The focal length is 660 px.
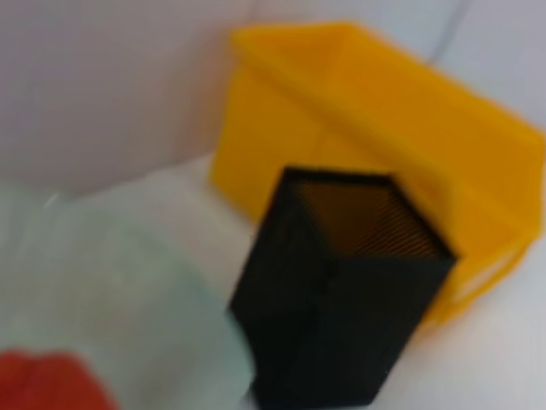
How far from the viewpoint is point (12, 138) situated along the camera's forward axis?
0.375m

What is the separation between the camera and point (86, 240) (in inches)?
14.25

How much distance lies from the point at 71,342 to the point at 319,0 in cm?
35.7

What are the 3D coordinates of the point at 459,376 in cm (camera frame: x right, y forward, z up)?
(12.3, 44.2, -11.4)

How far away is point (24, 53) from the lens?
350mm

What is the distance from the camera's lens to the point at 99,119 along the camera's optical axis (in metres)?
0.423

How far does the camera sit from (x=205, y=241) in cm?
47.9

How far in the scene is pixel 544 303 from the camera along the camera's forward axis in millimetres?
548

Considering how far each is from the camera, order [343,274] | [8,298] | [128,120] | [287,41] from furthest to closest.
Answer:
[287,41] → [128,120] → [8,298] → [343,274]

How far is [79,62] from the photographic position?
0.382 meters

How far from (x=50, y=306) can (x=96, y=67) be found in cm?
14.5

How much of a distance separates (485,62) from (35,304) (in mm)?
620

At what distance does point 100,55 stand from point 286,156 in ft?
0.464

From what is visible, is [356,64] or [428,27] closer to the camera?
[356,64]

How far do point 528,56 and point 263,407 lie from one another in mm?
576

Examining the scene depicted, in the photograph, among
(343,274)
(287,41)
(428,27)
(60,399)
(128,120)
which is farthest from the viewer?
(428,27)

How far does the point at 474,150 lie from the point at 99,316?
30.6 cm

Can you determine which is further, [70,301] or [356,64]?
[356,64]

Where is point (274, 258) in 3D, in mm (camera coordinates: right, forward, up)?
(1, 338, -28)

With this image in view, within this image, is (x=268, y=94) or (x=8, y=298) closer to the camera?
(x=8, y=298)

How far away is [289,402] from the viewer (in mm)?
360

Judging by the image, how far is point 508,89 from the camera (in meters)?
0.792

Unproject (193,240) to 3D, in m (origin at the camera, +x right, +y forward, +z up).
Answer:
(-0.058, 0.476, -0.026)
